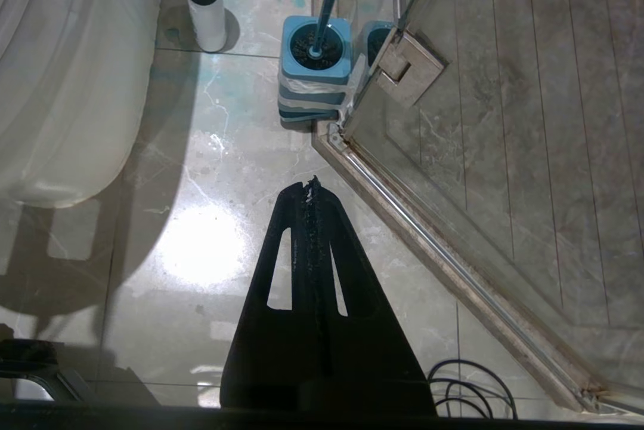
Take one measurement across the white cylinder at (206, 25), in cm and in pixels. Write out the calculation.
True size ≈ 5.7 cm
Endpoints: (193, 26), (225, 24)
Size in the image = √((225 - 193)² + (26 - 24)²) = 32 px
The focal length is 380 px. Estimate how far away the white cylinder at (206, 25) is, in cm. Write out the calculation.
Depth = focal length · true size / size in the image = 380 · 5.7 / 32 = 67.7 cm
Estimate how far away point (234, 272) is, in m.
0.643
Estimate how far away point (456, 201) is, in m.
0.534
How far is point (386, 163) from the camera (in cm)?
60.2
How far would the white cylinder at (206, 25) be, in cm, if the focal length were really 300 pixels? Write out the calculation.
Depth = focal length · true size / size in the image = 300 · 5.7 / 32 = 53.4 cm
